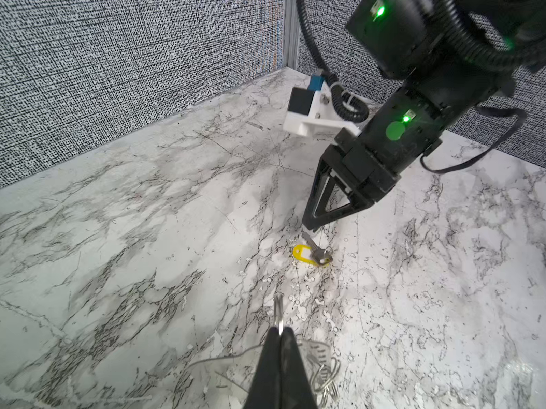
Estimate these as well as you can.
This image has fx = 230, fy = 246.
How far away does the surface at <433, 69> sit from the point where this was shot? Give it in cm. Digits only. 18.2
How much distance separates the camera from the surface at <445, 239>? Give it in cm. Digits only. 31.8
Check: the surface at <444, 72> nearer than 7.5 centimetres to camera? No
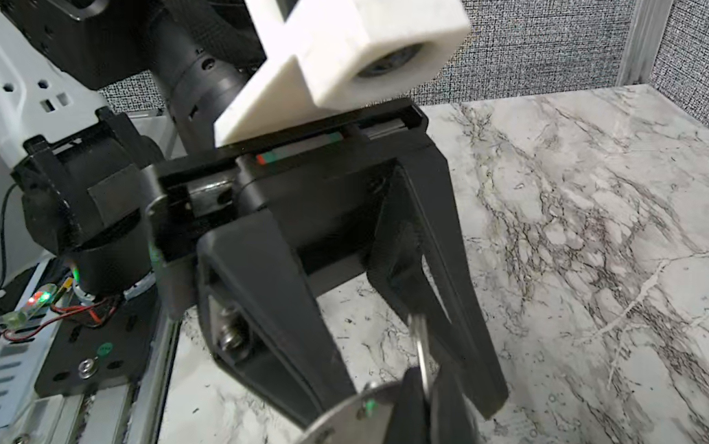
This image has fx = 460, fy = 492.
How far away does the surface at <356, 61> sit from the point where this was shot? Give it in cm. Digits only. 9.0
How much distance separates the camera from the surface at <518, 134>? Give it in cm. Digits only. 62.3
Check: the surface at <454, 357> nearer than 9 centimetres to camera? No
